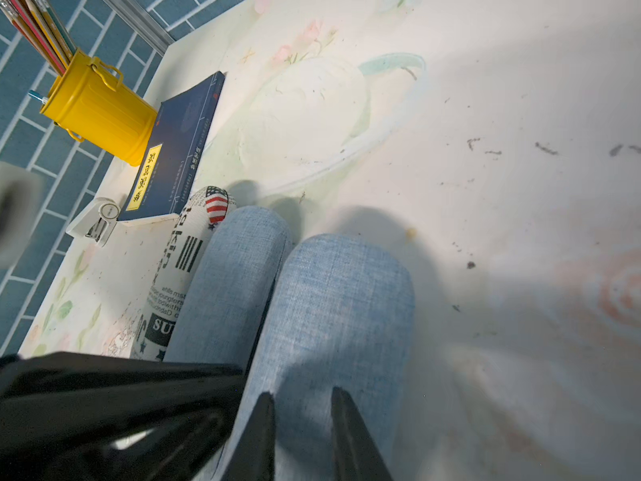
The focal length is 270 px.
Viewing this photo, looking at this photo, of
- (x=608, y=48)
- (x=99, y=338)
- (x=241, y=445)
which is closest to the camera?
(x=241, y=445)

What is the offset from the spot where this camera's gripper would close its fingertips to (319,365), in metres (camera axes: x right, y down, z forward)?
(0.005, -0.012, 0.001)

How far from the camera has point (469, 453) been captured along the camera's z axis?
108mm

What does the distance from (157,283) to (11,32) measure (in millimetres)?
572

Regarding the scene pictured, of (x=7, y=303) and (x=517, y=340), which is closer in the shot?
(x=517, y=340)

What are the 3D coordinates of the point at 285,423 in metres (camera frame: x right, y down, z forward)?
(-0.012, 0.058, 0.089)

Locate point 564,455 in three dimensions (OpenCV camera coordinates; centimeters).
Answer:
(8.3, 6.9, 9.6)

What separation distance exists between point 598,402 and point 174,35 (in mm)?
770

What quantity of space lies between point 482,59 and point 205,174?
0.253 metres

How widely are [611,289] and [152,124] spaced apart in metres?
0.500

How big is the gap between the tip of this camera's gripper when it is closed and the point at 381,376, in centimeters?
2.8

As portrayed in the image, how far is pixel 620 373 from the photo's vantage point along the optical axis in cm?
9.7

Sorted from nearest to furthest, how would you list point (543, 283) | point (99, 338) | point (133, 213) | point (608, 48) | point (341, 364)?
point (341, 364) → point (543, 283) → point (608, 48) → point (99, 338) → point (133, 213)

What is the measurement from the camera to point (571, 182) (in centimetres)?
12.4

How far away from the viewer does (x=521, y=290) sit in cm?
11.9

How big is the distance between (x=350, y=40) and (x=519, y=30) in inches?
4.93

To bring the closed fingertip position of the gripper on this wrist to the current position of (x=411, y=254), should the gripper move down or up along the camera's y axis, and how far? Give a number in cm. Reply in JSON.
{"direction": "up", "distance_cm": 4.6}

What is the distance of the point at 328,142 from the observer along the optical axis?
0.683ft

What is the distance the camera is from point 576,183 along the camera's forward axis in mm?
123

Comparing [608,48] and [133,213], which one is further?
[133,213]

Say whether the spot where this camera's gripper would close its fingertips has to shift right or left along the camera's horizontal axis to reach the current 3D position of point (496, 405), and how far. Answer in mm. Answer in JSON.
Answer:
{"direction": "right", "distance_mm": 74}

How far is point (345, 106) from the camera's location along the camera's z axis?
21.3 cm

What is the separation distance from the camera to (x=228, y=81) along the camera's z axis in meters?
0.340

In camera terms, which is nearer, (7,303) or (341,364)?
(341,364)

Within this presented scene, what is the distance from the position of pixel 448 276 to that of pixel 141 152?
449 mm

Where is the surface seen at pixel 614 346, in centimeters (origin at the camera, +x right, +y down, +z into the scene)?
(10.2, 3.5, 10.0)

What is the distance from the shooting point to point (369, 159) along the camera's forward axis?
18.3cm
